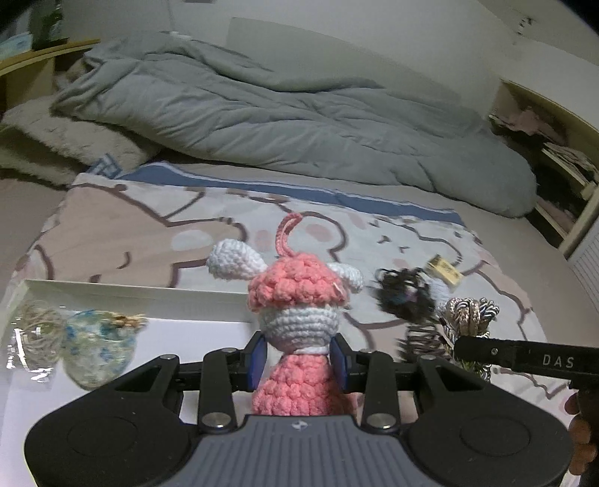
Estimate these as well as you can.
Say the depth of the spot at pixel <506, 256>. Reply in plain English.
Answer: It's about 26.2 inches away.
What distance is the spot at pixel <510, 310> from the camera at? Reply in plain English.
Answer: 18.7 inches.
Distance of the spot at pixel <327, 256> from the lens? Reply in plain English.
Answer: The spot at pixel <327, 256> sits about 17.7 inches away.
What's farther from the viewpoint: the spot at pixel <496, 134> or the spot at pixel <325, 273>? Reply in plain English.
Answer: Looks like the spot at pixel <496, 134>.
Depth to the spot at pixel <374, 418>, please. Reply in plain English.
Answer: Somewhere near 2.4 inches.
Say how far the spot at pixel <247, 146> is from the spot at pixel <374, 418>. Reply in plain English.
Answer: approx 25.6 inches
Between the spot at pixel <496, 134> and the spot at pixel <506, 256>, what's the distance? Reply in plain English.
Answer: They're about 40.4 inches apart.
